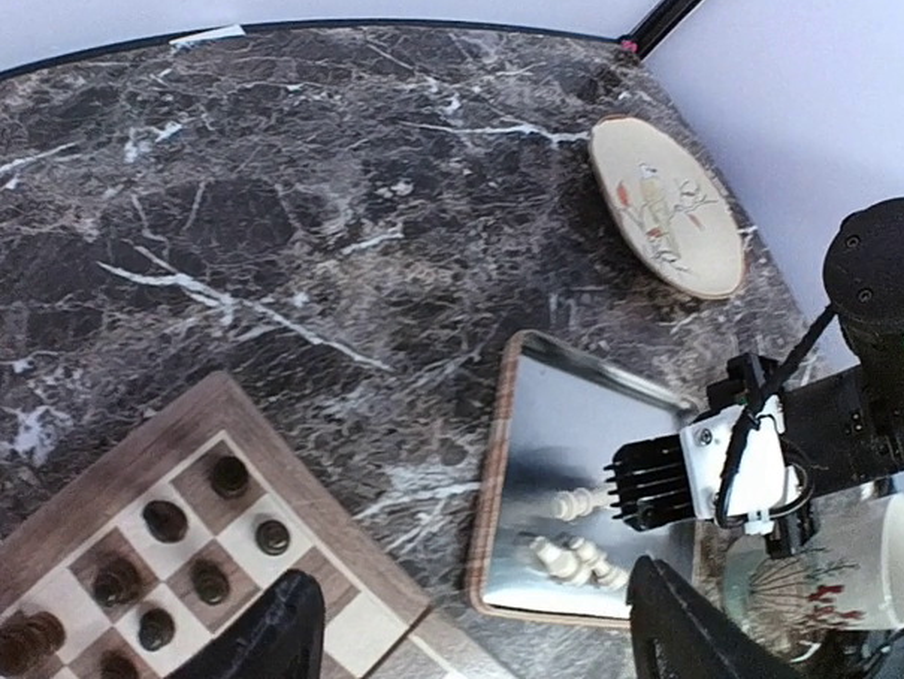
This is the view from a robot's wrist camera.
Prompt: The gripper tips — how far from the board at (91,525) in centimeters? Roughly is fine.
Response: About 17 cm.

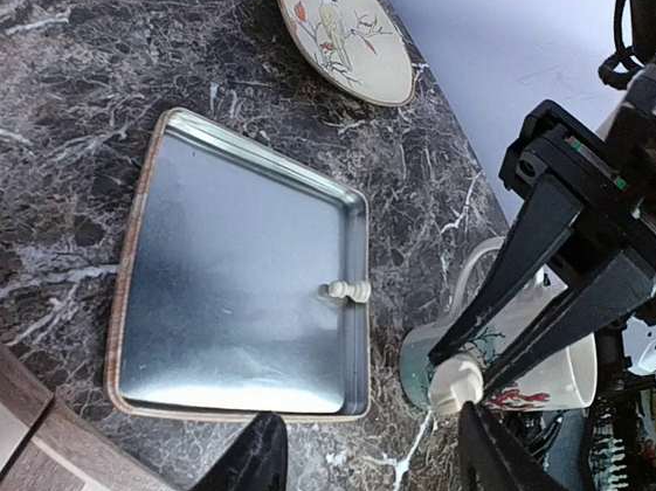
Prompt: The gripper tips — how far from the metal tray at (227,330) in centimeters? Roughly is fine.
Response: About 14 cm.

